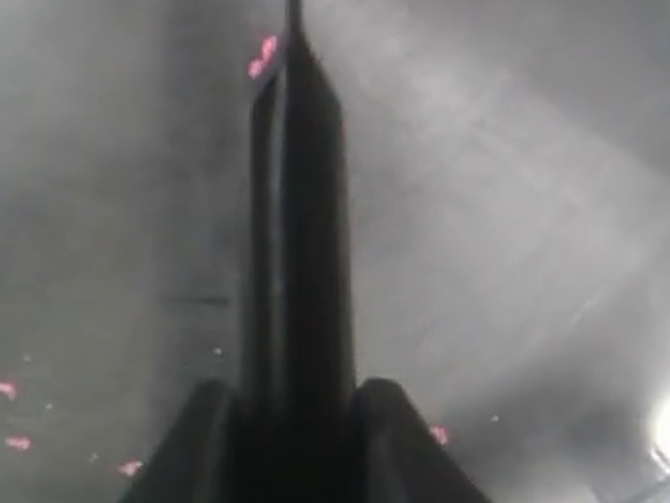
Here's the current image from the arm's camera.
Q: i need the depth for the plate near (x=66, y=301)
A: 14.6cm
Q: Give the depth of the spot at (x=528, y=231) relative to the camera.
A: 15.2cm
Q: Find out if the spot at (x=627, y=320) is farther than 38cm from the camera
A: No
